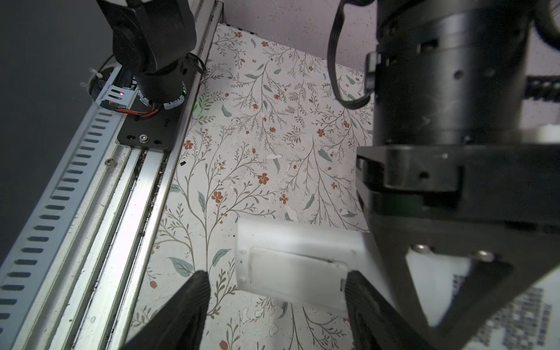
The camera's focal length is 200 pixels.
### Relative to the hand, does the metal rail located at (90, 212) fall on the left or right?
left

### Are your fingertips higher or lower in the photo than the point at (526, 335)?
higher

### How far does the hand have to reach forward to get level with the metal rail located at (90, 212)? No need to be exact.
5 in

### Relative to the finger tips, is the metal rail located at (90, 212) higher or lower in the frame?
higher

